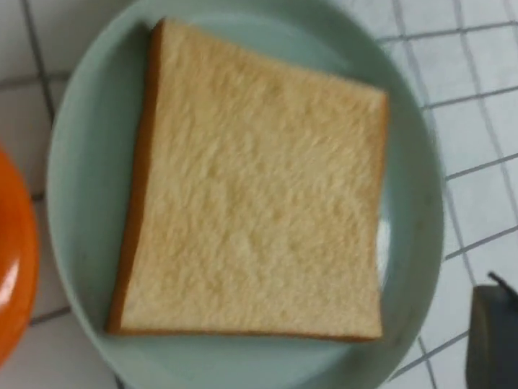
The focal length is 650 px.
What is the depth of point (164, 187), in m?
0.227
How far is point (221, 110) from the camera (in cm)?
24.5
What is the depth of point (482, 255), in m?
0.368
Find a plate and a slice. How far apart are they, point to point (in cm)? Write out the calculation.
Plate: pixel (208, 376), depth ≈ 25.2 cm
Slice: pixel (250, 247), depth ≈ 24.1 cm
Offset across the image ≈ 5.4 cm
Depth offset = 25.2 - 24.1 = 1.1 cm
Straight-line distance = √(offset across the image² + depth offset²) = √(5.4² + 1.1²) = 5.5 cm
